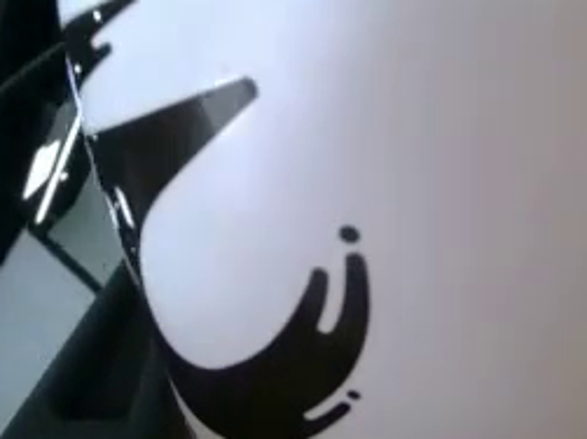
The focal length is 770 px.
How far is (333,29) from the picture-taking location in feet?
0.168

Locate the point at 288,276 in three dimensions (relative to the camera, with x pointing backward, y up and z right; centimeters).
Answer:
(-6.1, -0.5, 0.0)

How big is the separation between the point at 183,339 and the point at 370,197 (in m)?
0.026

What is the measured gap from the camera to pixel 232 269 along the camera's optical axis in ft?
0.207

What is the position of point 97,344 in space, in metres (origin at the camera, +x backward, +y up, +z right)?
(-0.090, -0.014, -0.022)

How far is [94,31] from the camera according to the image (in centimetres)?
6.2

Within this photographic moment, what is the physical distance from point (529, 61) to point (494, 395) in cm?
2.8

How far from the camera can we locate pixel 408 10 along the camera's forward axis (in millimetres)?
49

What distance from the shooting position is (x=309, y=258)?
6.0cm

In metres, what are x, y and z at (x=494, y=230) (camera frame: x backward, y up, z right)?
(-0.055, -0.001, 0.015)

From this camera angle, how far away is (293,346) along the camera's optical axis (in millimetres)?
64

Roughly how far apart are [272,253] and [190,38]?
17mm

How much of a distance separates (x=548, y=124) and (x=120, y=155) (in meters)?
0.035

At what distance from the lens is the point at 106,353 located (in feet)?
0.294

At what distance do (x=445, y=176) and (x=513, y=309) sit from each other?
0.041ft

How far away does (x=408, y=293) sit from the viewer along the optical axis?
0.193ft

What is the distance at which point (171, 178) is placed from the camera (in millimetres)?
63
